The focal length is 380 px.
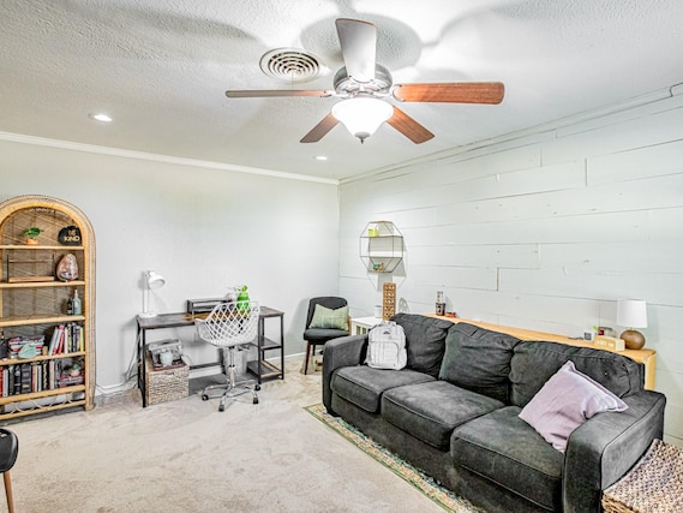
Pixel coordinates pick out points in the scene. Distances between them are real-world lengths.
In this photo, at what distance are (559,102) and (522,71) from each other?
2.03ft

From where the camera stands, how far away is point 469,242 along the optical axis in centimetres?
365

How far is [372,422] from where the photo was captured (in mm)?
2820

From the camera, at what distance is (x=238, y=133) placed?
3298 mm

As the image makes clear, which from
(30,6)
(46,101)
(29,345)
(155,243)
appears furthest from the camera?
(155,243)

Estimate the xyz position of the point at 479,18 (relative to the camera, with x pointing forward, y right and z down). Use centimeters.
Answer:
(170, 61, -105)

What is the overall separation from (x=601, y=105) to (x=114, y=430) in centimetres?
433

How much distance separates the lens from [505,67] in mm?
2145

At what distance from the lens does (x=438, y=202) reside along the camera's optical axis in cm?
394

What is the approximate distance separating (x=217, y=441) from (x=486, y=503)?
1.88m

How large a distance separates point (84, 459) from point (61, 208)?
1.98m

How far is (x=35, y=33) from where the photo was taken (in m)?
1.80

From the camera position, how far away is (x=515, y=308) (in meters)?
3.27

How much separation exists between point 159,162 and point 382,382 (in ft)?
10.4

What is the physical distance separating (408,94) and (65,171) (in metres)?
3.40

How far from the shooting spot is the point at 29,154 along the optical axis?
11.2 ft

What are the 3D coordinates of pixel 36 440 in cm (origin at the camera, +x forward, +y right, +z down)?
(283, -228, 137)

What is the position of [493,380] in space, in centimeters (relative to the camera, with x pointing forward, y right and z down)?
(270, 106, 86)

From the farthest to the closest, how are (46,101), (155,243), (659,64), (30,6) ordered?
(155,243) → (46,101) → (659,64) → (30,6)

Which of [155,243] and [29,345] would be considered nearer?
[29,345]

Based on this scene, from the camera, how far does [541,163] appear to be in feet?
10.1

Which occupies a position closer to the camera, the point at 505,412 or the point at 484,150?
the point at 505,412

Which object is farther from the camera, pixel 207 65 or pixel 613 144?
pixel 613 144
